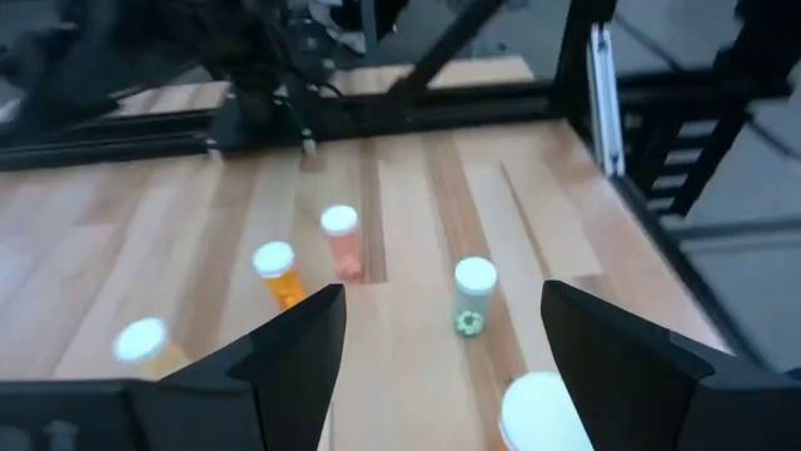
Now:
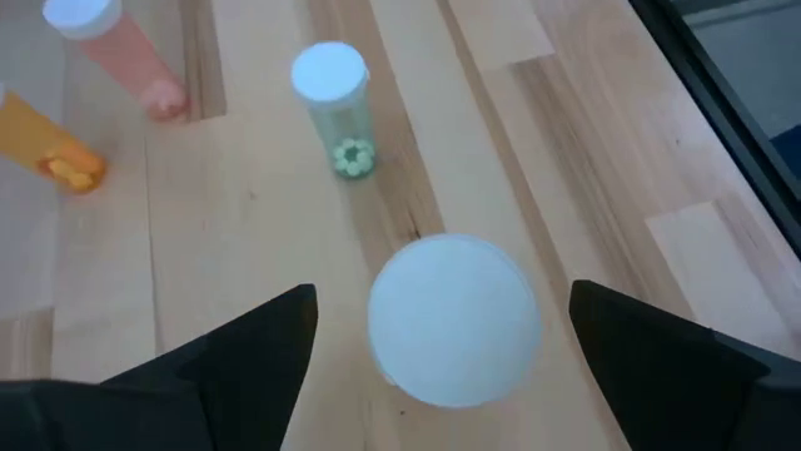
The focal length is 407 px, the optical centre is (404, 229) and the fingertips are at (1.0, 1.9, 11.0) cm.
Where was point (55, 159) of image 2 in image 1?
[288, 296]
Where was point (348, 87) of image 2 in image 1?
[488, 284]
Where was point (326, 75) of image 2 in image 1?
[476, 276]
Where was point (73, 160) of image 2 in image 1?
[295, 296]
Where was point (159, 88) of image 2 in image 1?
[353, 262]
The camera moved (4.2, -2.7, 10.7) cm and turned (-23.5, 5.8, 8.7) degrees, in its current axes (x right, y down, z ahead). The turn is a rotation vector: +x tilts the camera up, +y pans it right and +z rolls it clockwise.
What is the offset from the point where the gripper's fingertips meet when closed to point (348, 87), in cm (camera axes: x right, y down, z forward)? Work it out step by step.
In image 1: (488, 284)
Lens distortion: small
Without the rotation = (488, 284) rotated by (23.5, -5.8, -8.7) degrees = (442, 104)
Parallax in x = 442 - 348 = 94 px
Pixels from centre = 442 - 404 = 38 px
Depth = (focal length * move right - pixels from centre * move ahead) / parallax = (407 * 4.2 - 38 * 10.7) / 94 = (1709.4 - 406.6) / 94 = 1302.8 / 94 = 13.9 cm
Right of the camera = (x - centre x) * depth / focal length = (348 - 404) * 13.9 / 407 = -1.9 cm
Down from the camera = (y - centre y) * depth / focal length = (87 - 229) * 13.9 / 407 = -4.8 cm
Offset = (right, down, depth) - fingertips = (-1.9, -4.8, 13.9) - (1.0, 1.9, 11.0) = (-2.9, -6.7, 2.9) cm
Between the fingers? no
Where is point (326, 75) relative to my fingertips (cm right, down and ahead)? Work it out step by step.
In image 1: (476, 276)
Lens distortion: small
Without the rotation = (476, 276) rotated by (23.5, -5.8, -8.7) degrees = (429, 97)
Parallax in x = 429 - 326 = 103 px
Pixels from centre = 429 - 404 = 25 px
Depth = (focal length * move right - pixels from centre * move ahead) / parallax = (407 * 4.2 - 25 * 10.7) / 103 = (1709.4 - 267.5) / 103 = 1441.9 / 103 = 14.0 cm
Right of the camera = (x - centre x) * depth / focal length = (326 - 404) * 14.0 / 407 = -2.7 cm
Down from the camera = (y - centre y) * depth / focal length = (75 - 229) * 14.0 / 407 = -5.3 cm
Offset = (right, down, depth) - fingertips = (-2.7, -5.3, 14.0) - (1.0, 1.9, 11.0) = (-3.7, -7.2, 3.0) cm
Between the fingers? no
